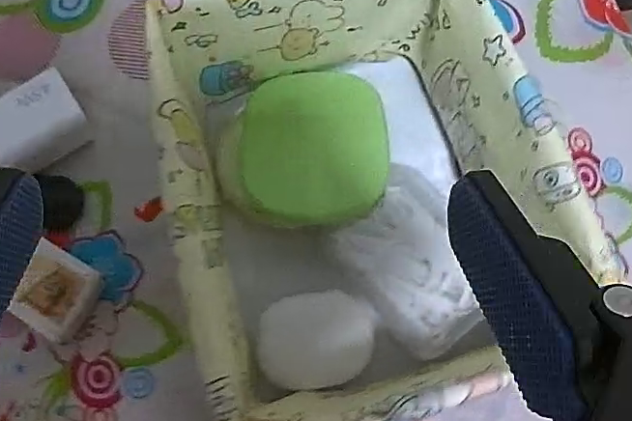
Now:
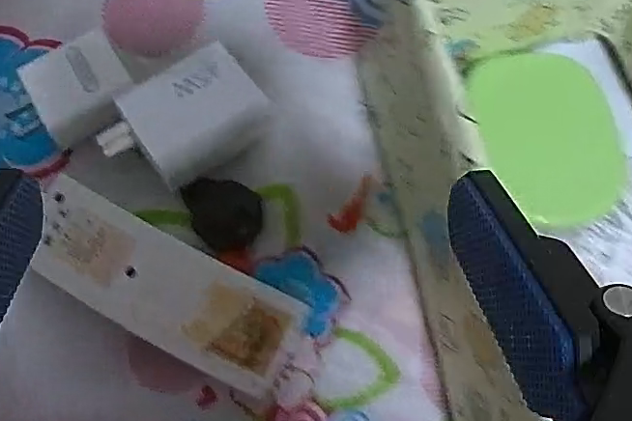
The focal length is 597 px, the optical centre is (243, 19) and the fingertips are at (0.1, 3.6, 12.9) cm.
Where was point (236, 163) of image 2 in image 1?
[66, 162]
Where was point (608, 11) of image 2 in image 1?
[396, 31]
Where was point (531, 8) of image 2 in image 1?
[288, 31]
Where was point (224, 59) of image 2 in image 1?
[56, 80]
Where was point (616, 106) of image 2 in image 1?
[401, 119]
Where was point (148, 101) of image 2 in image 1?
out of view
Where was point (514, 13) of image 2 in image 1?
[270, 36]
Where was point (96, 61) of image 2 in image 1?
out of view
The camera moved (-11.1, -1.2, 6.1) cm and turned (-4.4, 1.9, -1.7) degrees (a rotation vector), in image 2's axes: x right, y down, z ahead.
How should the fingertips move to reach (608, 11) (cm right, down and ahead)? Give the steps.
In image 1: (396, 31)
Lens distortion: too large to triangulate
Estimated depth: about 25.6 cm
Right of the camera: about 18.1 cm
Down from the camera: about -0.4 cm
Offset = (right, down, depth) - fingertips = (18.1, -0.4, 25.6) - (0.1, 3.6, 12.9) = (18.0, -4.0, 12.7) cm
Between the fingers? no
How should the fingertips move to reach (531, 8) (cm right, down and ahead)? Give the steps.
In image 1: (288, 31)
Lens distortion: too large to triangulate
Estimated depth: about 23.7 cm
Right of the camera: about 12.5 cm
Down from the camera: about -0.5 cm
Offset = (right, down, depth) - fingertips = (12.5, -0.5, 23.7) - (0.1, 3.6, 12.9) = (12.4, -4.1, 10.8) cm
Between the fingers? no
